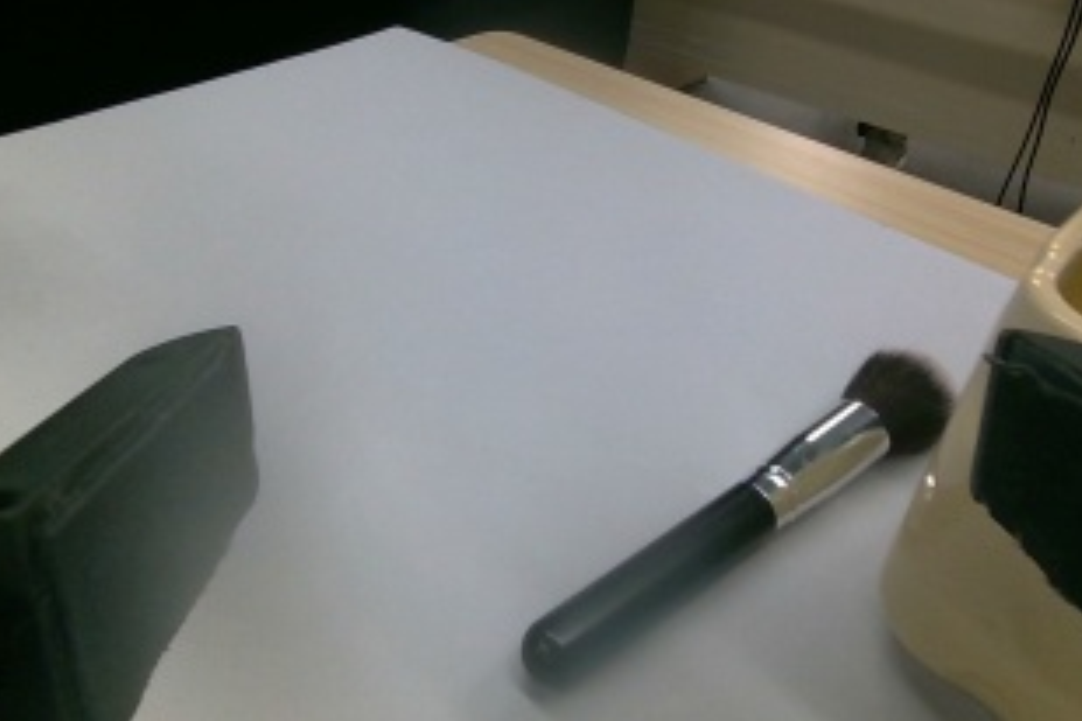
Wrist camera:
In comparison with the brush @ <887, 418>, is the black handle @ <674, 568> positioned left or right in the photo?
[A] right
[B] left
[B]
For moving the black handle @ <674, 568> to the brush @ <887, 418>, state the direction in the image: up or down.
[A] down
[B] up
[B]
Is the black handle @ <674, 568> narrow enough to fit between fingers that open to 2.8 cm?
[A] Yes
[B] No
[A]
